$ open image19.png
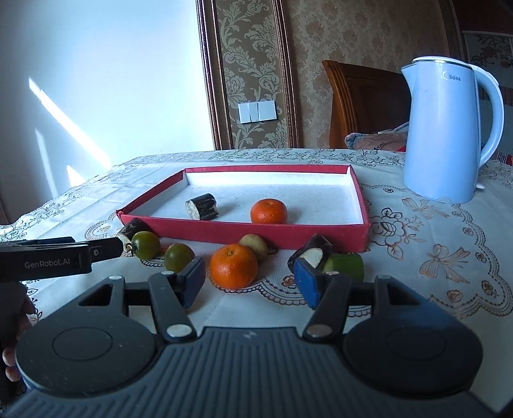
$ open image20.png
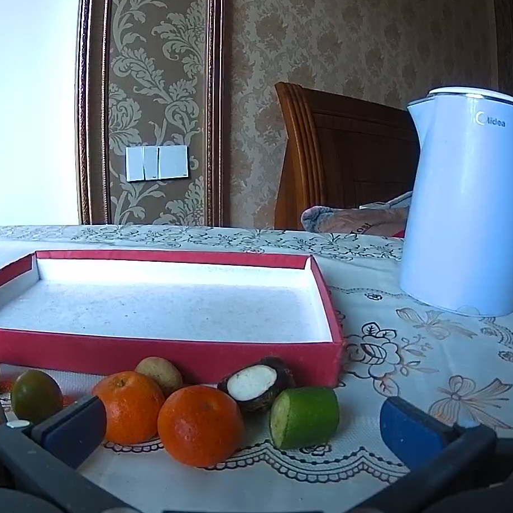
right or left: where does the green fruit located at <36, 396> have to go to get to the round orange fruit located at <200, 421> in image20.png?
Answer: right
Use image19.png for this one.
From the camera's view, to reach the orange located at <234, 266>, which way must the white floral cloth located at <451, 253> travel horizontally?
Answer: left
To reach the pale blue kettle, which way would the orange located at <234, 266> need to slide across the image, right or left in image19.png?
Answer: right
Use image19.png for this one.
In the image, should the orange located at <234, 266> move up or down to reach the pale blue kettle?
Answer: up
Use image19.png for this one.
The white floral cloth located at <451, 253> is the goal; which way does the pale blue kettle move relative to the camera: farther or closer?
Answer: closer
